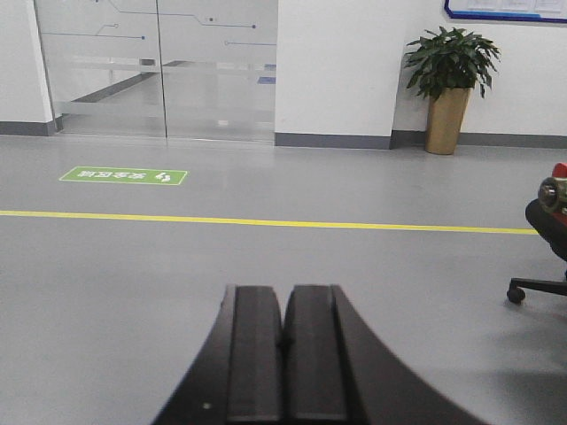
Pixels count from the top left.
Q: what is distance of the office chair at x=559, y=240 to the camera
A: Along the camera's viewing axis, the office chair at x=559, y=240 is 1381 mm out.
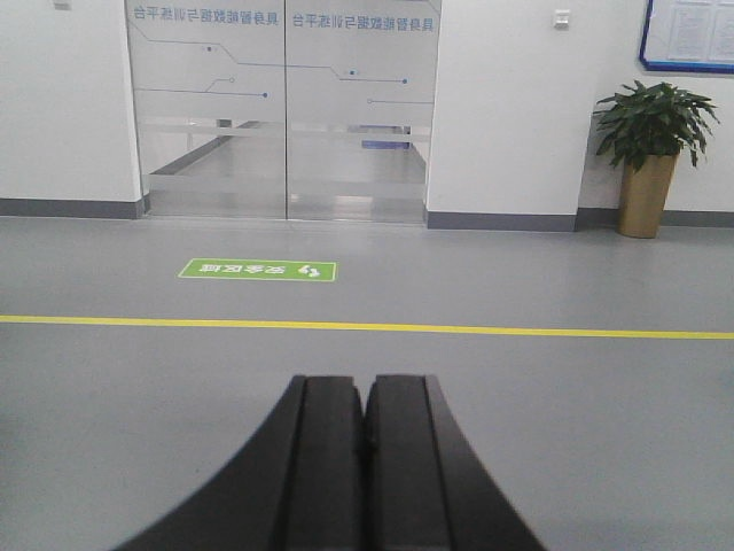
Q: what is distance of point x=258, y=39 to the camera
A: Along the camera's viewing axis, point x=258, y=39 is 3304 mm out.
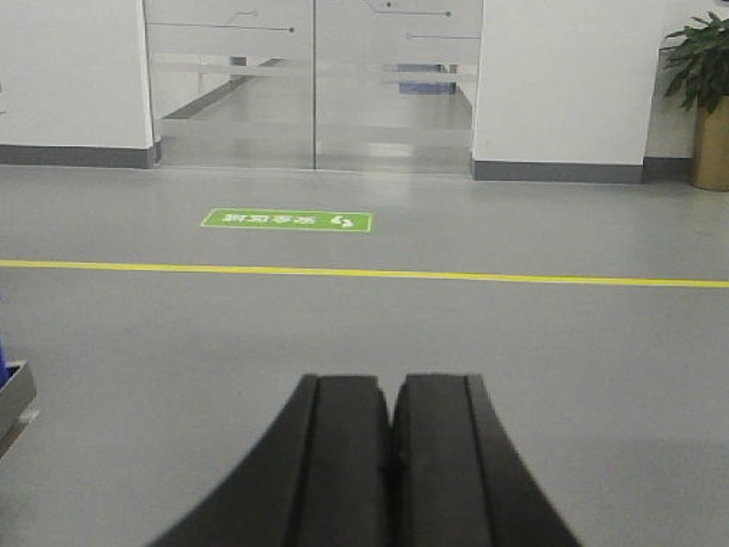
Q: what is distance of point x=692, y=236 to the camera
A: Along the camera's viewing axis, point x=692, y=236 is 3060 mm out.
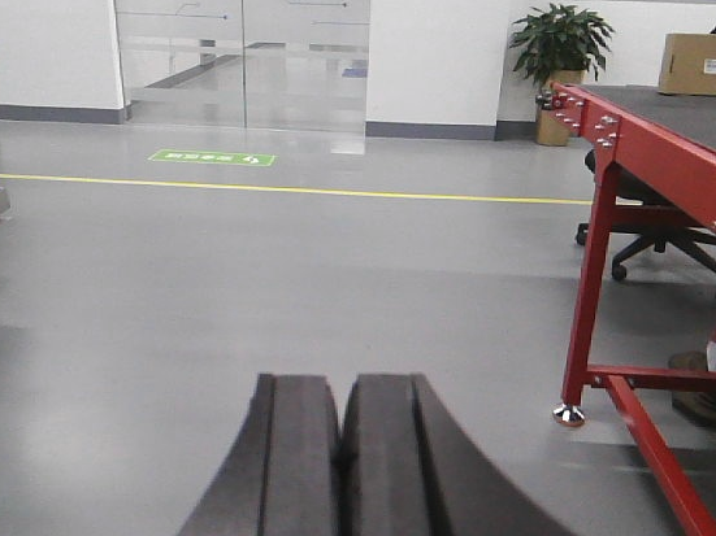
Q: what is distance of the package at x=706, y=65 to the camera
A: Along the camera's viewing axis, the package at x=706, y=65 is 1640 mm out.
